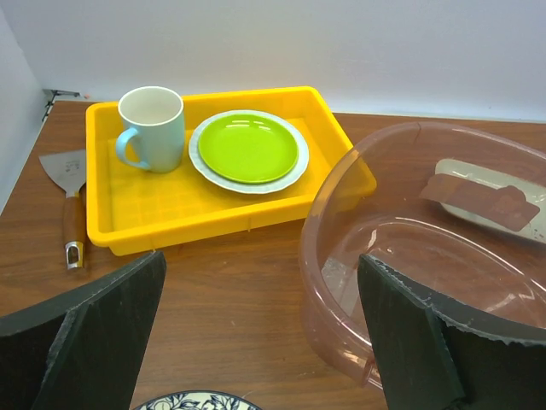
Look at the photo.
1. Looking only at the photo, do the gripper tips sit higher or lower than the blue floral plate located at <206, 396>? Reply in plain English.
The gripper tips are higher in the photo.
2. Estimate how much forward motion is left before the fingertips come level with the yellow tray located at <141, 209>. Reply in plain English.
The axial distance from the jaws to the yellow tray located at <141, 209> is 8.8 inches.
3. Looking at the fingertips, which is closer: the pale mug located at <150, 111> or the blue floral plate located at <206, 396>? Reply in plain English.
Considering the pale mug located at <150, 111> and the blue floral plate located at <206, 396>, the one nearest the gripper tips turns out to be the blue floral plate.
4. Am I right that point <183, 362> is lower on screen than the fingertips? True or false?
True.
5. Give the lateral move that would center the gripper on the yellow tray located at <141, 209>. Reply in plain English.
Seen from the wrist camera, the yellow tray located at <141, 209> is offset from the fingertips by 7.1 inches left.
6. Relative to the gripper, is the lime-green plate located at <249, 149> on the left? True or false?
true
